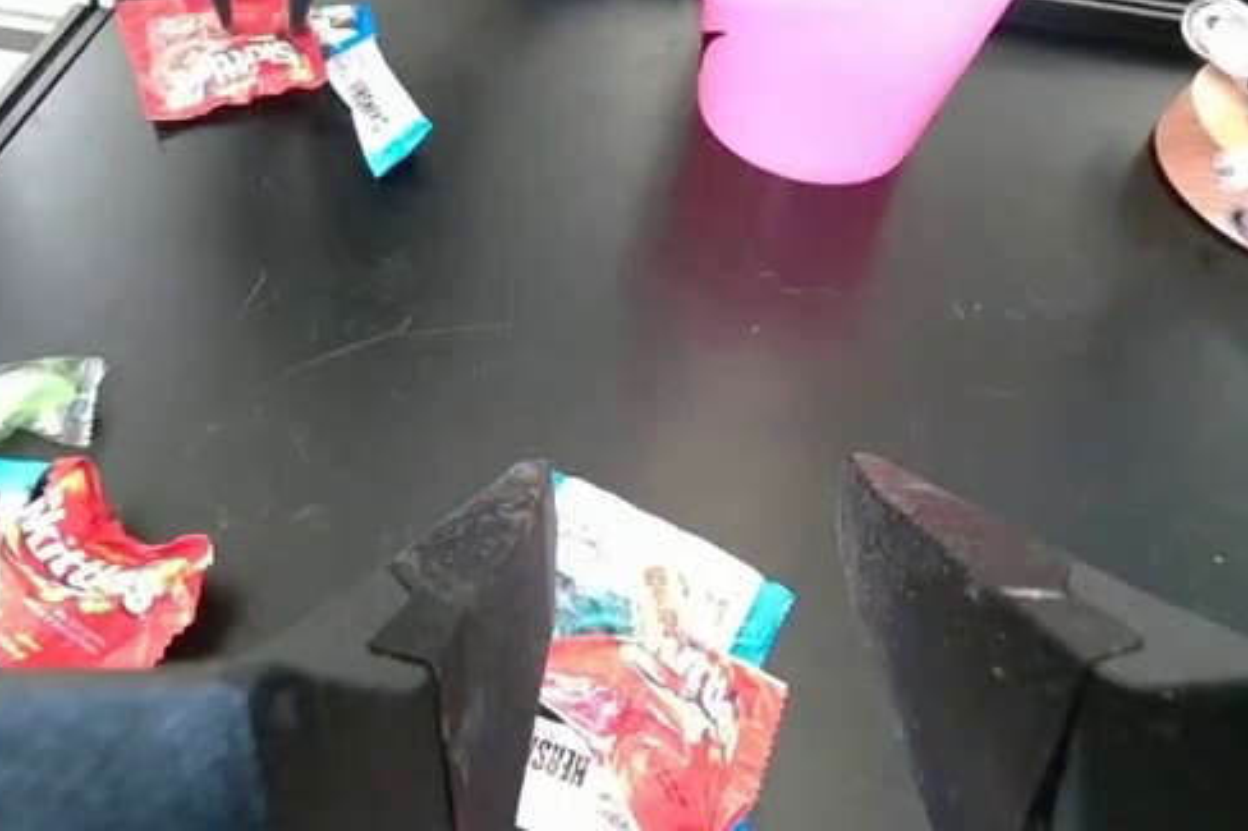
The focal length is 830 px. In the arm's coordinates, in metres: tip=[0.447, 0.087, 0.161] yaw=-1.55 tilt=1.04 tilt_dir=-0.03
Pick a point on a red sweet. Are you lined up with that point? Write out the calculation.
Red sweet: pixel (671, 706)
Going straight down, the gripper lands at: (604, 769)
Error right in the image ≈ 0.016 m
Error up in the image ≈ 0.013 m
Image right, in the arm's axes = (cos(yaw), sin(yaw)) = (cos(-1.55), sin(-1.55)) = (0.021, -1.000)
Image up, in the arm's axes = (-sin(yaw), cos(yaw)) = (1.000, 0.021)
Move = error right × image right + error up × image up = 0.016 × (0.021, -1.000) + 0.013 × (1.000, 0.021) = (0.013, -0.016) m
New position = tip + move = (0.447, 0.087) + (0.013, -0.016) = (0.460, 0.071) m
Distance to move = √(0.013² + (-0.016)²) = 0.021 m
Lined up (within 0.02 m)? 0.021 ≥ 0.02, so no
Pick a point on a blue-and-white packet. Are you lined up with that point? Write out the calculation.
Blue-and-white packet: pixel (392, 124)
Going straight down, the gripper lands at: (604, 769)
Error right in the image ≈ -0.098 m
Error up in the image ≈ 0.260 m
Image right, in the arm's axes = (cos(yaw), sin(yaw)) = (cos(-1.55), sin(-1.55)) = (0.021, -1.000)
Image up, in the arm's axes = (-sin(yaw), cos(yaw)) = (1.000, 0.021)
Move = error right × image right + error up × image up = -0.098 × (0.021, -1.000) + 0.260 × (1.000, 0.021) = (0.258, 0.103) m
New position = tip + move = (0.447, 0.087) + (0.258, 0.103) = (0.705, 0.190) m
Distance to move = √(0.258² + 0.103²) = 0.278 m
Lined up (within 0.02 m)? 0.278 ≥ 0.02, so no
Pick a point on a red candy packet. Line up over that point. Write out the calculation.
Red candy packet: pixel (203, 67)
Going straight down, the gripper lands at: (604, 769)
Error right in the image ≈ -0.193 m
Error up in the image ≈ 0.298 m
Image right, in the arm's axes = (cos(yaw), sin(yaw)) = (cos(-1.55), sin(-1.55)) = (0.021, -1.000)
Image up, in the arm's axes = (-sin(yaw), cos(yaw)) = (1.000, 0.021)
Move = error right × image right + error up × image up = -0.193 × (0.021, -1.000) + 0.298 × (1.000, 0.021) = (0.294, 0.199) m
New position = tip + move = (0.447, 0.087) + (0.294, 0.199) = (0.741, 0.286) m
Distance to move = √(0.294² + 0.199²) = 0.355 m
Lined up before the move (within 0.02 m)? 0.355 ≥ 0.02, so no
